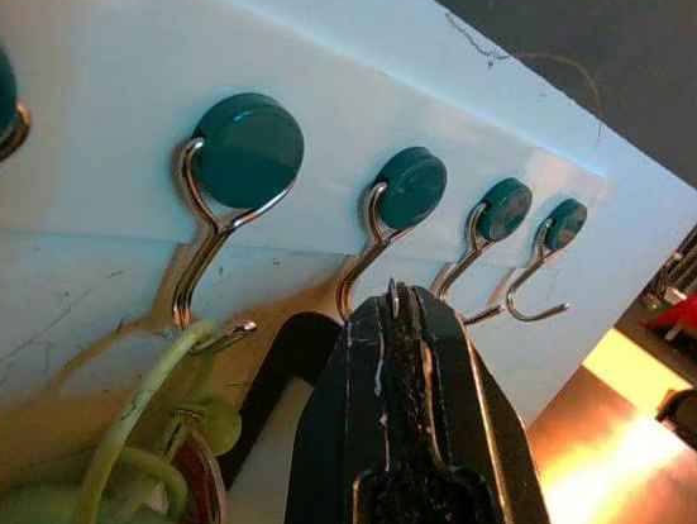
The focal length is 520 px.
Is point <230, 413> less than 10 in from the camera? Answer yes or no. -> yes
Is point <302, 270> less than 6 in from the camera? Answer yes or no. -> yes
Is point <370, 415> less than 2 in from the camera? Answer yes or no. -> no
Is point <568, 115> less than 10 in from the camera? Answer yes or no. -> yes
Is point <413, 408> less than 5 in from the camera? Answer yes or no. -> yes
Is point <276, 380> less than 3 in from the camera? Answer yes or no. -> no
